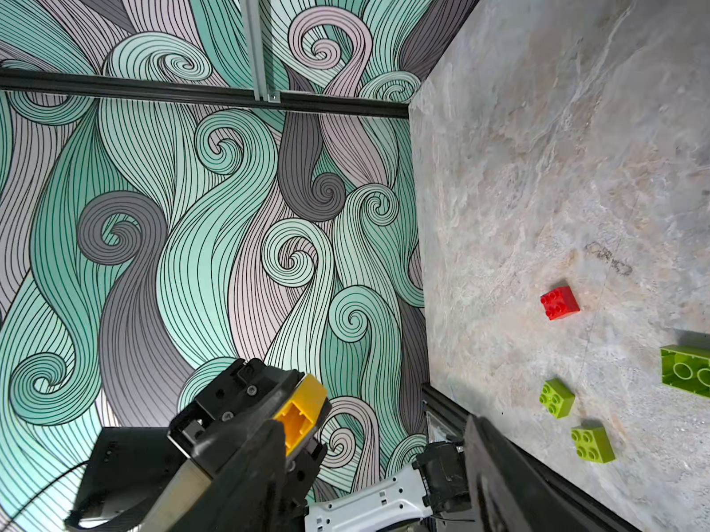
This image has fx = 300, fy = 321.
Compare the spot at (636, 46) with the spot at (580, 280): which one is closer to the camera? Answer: The spot at (636, 46)
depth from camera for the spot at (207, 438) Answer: 0.19 m
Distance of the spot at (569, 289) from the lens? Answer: 0.36 m
